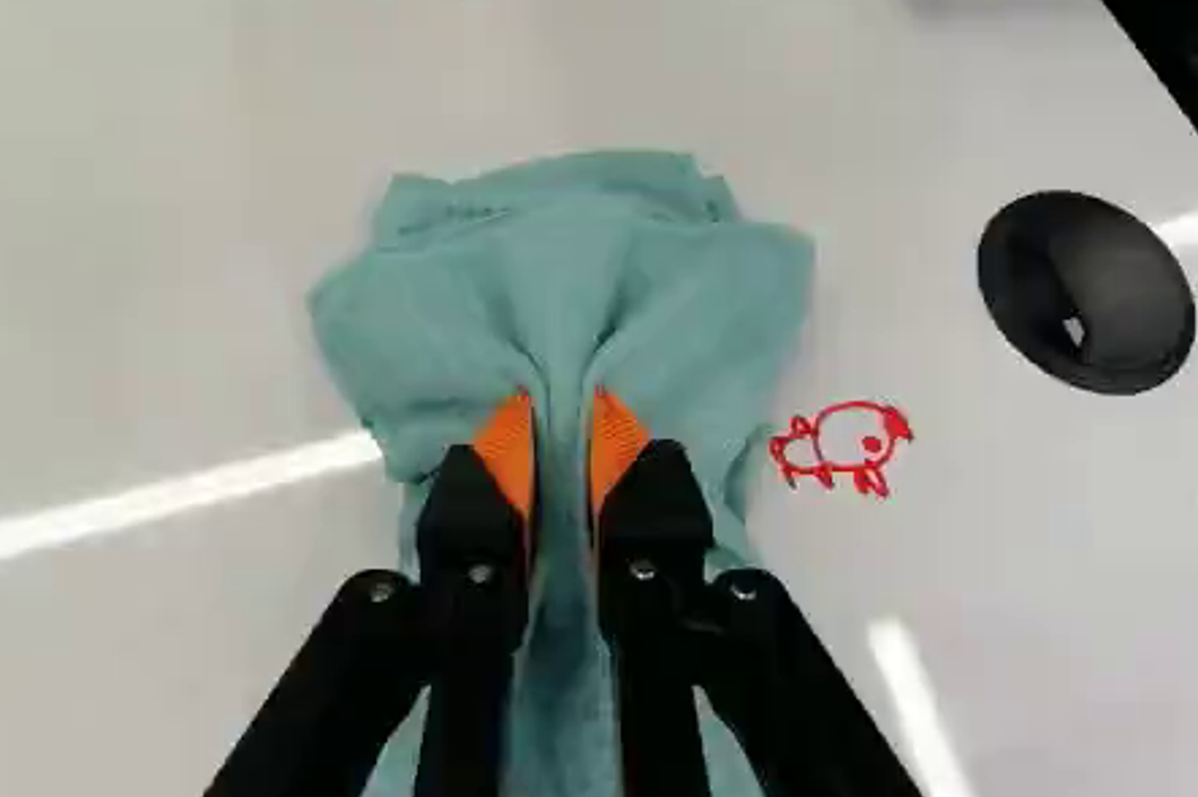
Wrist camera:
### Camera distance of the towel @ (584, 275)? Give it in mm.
201 millimeters

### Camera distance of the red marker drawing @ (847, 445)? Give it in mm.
241 millimeters

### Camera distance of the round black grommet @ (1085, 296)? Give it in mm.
263 millimeters

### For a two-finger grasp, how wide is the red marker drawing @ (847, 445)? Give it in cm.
4 centimeters

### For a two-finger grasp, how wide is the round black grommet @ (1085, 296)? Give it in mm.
91 millimeters

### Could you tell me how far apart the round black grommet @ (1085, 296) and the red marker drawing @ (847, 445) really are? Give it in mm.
124 millimeters

